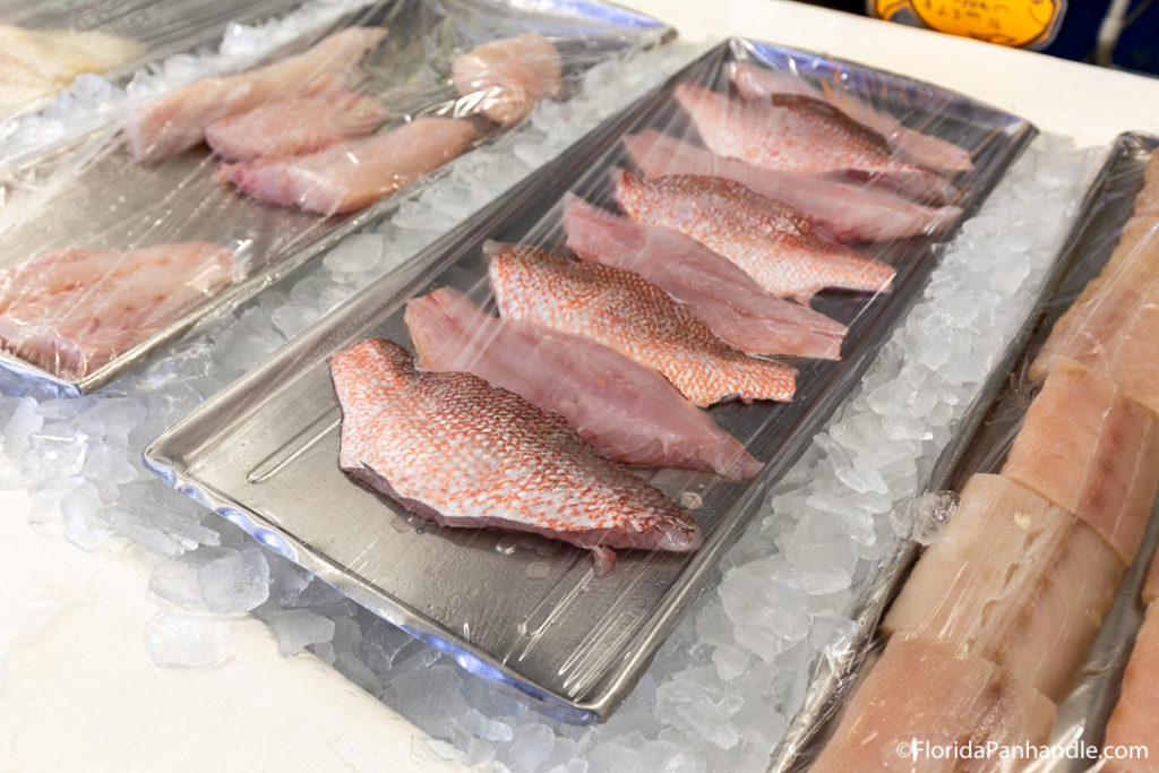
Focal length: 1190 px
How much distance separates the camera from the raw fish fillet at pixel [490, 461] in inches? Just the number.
30.4

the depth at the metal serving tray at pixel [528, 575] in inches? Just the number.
29.6

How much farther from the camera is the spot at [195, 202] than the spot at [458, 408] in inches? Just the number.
10.5

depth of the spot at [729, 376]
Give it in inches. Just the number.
34.4

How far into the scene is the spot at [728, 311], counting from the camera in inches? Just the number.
36.9

